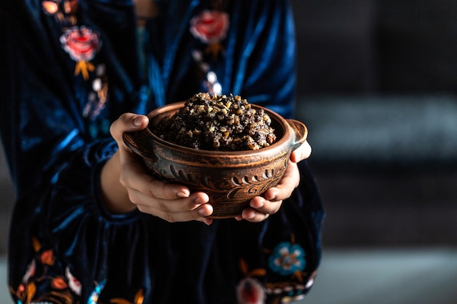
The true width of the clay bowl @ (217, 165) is 16.5 centimeters.
